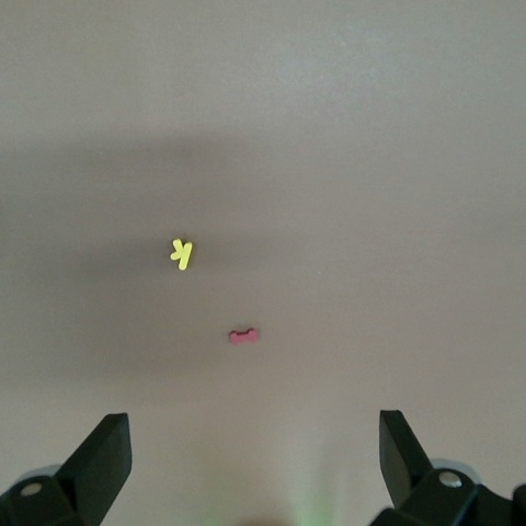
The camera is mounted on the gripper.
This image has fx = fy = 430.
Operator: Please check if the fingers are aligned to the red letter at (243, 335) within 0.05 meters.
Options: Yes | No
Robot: No
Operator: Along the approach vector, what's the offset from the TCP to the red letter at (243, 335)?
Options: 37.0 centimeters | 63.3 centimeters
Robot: 37.0 centimeters
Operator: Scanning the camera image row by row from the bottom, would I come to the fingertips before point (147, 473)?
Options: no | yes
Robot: no
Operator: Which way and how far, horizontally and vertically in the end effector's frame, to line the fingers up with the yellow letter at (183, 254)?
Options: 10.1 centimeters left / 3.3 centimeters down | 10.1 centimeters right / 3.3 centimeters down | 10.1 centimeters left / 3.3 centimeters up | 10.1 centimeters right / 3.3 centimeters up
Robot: 10.1 centimeters left / 3.3 centimeters up
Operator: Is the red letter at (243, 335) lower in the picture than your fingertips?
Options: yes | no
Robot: no
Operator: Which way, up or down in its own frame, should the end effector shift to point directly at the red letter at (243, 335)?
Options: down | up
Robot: down
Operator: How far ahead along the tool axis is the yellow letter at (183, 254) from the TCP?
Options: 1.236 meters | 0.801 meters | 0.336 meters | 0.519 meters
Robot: 0.336 meters
